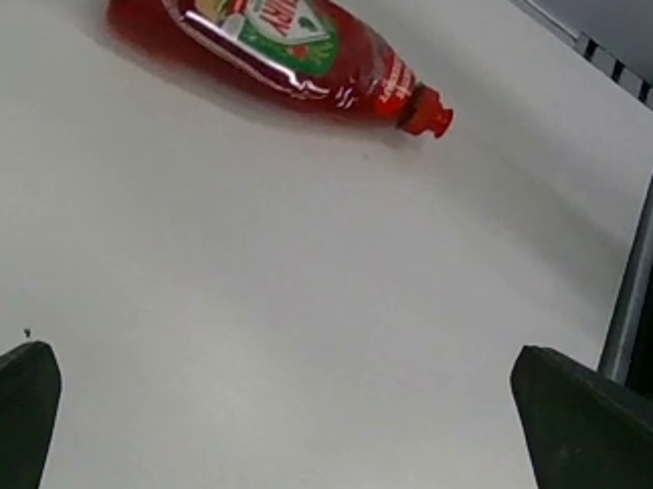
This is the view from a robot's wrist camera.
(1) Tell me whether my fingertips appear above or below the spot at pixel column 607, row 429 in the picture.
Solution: above
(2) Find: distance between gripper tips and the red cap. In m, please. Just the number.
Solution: 0.346
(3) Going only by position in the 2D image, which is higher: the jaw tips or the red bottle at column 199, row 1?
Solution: the red bottle at column 199, row 1
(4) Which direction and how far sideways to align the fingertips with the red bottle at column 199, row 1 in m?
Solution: 0.055 to the left
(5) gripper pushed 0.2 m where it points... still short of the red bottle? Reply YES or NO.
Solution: YES
